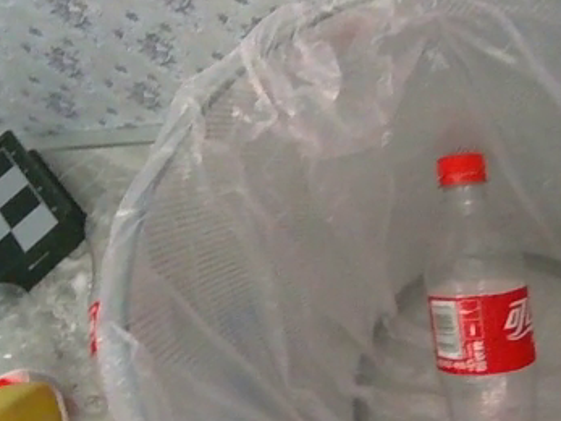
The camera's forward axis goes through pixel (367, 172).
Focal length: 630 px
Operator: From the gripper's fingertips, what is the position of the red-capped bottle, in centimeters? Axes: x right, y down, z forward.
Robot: (6.4, 5.8, 27.2)
